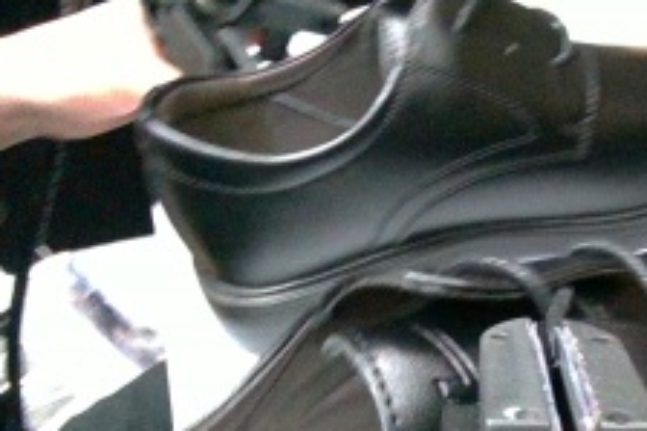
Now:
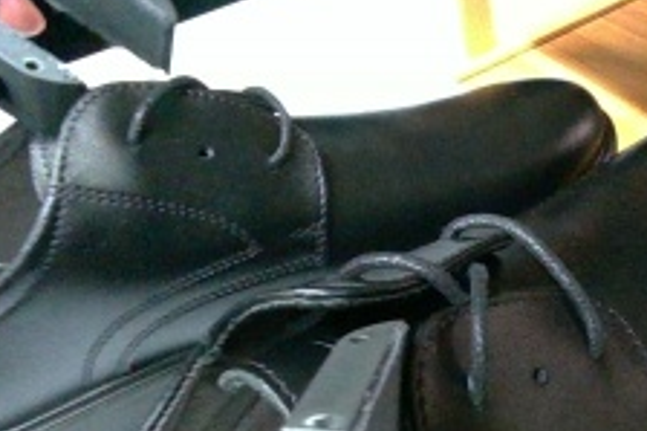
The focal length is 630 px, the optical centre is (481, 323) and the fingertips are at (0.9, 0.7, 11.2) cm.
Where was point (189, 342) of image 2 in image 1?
[457, 223]
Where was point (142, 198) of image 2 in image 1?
[458, 78]
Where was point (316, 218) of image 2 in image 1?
[582, 116]
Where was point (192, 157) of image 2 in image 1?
[497, 50]
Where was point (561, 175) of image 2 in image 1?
out of view
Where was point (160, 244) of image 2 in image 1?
[464, 118]
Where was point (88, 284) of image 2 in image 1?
[406, 147]
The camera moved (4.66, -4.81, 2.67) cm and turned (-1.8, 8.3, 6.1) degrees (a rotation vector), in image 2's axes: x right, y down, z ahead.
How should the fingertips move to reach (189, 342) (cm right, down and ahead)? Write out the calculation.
In image 1: (457, 223)
Lens distortion: small
Corrected for the turn = (457, 223) rotated by (1.8, -8.3, -6.1) degrees = (352, 209)
Parallax in x = 352 - 189 = 163 px
Pixels from centre = 352 - 481 = -129 px
Depth = (focal length * move right - pixels from centre * move ahead) / parallax = (630 * 4.66 - (-129) * 2.67) / 163 = (2935.8 - (-344.43)) / 163 = 3280.23 / 163 = 20.1 cm
Right of the camera = (x - centre x) * depth / focal length = (189 - 481) * 20.1 / 630 = -9.3 cm
Down from the camera = (y - centre y) * depth / focal length = (342 - 323) * 20.1 / 630 = 0.6 cm
From the fingertips = (right, down, depth) - fingertips = (-9.3, 0.6, 20.1) - (0.9, 0.7, 11.2) = (-10.2, -0.1, 8.9) cm
Is that point where the fingertips would close? no
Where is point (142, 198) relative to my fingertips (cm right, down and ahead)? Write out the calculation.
In image 1: (458, 78)
Lens distortion: small
Corrected for the turn = (458, 78) rotated by (1.8, -8.3, -6.1) degrees = (337, 59)
Parallax in x = 337 - 142 = 195 px
Pixels from centre = 337 - 481 = -144 px
Depth = (focal length * move right - pixels from centre * move ahead) / parallax = (630 * 4.66 - (-144) * 2.67) / 195 = (2935.8 - (-384.48)) / 195 = 3320.28 / 195 = 17.0 cm
Right of the camera = (x - centre x) * depth / focal length = (142 - 481) * 17.0 / 630 = -9.1 cm
Down from the camera = (y - centre y) * depth / focal length = (198 - 323) * 17.0 / 630 = -3.4 cm
From the fingertips = (right, down, depth) - fingertips = (-9.1, -3.4, 17.0) - (0.9, 0.7, 11.2) = (-10.0, -4.1, 5.8) cm
Is that point where the fingertips would close? no
